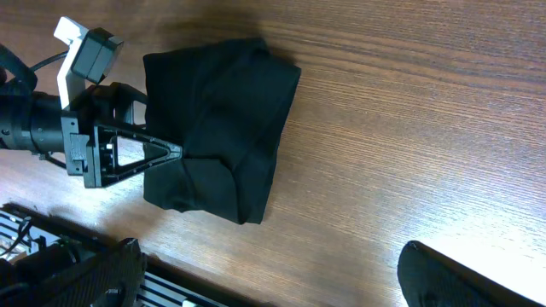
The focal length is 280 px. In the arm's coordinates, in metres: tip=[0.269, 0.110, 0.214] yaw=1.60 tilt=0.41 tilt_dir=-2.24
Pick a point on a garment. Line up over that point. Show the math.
Garment: at (220, 85)
Spot straight below the gripper: (336, 152)
Error right in the picture ~ -0.119 m
Error up in the picture ~ 0.071 m
Picture right, in the arm's axes = (cos(yaw), sin(yaw)) = (cos(1.60), sin(1.60)) = (-0.029, 1.000)
Picture up, in the arm's axes = (-sin(yaw), cos(yaw)) = (-1.000, -0.029)
Move = error right * picture right + error up * picture up = -0.119 * (-0.029, 1.000) + 0.071 * (-1.000, -0.029) = (-0.068, -0.121) m
Goal = tip + move = (0.269, 0.110) + (-0.068, -0.121) = (0.201, -0.011) m
Length of the move = sqrt((-0.068)**2 + (-0.121)**2) = 0.139 m
Lined up to begin with (within 0.02 m)? 0.139 >= 0.02, so no
